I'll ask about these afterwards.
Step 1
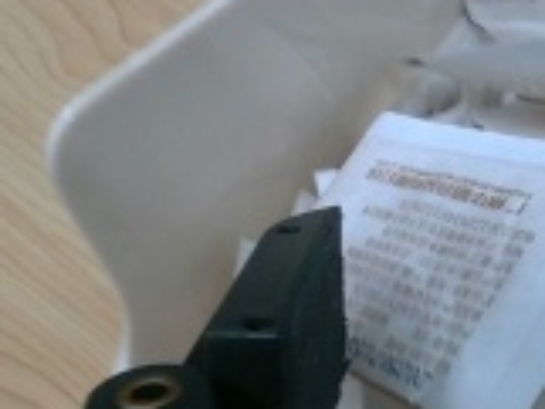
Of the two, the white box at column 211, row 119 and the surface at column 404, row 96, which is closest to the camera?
The white box at column 211, row 119.

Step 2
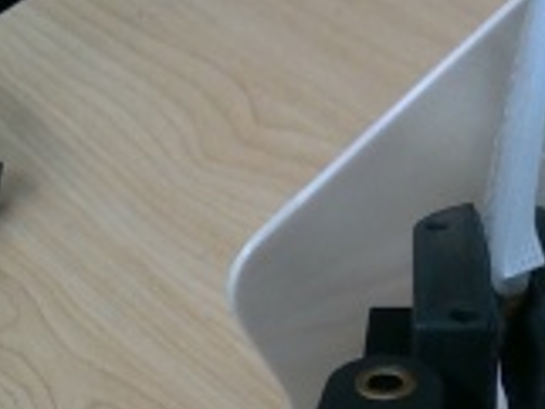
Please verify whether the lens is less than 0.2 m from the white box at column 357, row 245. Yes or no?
Yes.

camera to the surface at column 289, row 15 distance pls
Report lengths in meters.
Roughly 0.357 m.

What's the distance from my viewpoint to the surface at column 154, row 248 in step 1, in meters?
Roughly 0.139 m.

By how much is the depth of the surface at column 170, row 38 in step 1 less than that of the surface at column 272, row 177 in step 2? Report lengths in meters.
0.171 m.

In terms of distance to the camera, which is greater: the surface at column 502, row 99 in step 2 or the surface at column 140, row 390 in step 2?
The surface at column 140, row 390 in step 2.

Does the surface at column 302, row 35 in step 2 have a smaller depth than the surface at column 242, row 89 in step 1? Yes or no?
No.

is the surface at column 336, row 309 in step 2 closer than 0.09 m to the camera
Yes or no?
No.

